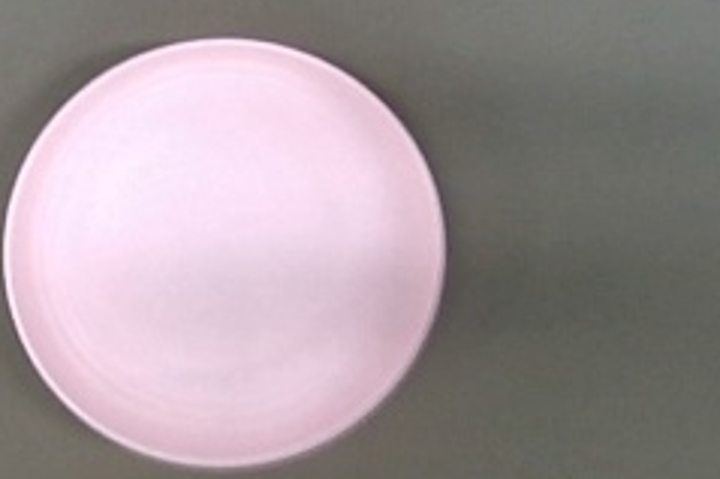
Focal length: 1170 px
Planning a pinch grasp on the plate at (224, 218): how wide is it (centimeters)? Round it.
About 21 centimeters.
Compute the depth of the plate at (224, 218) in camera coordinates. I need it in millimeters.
It's 554 millimeters away.
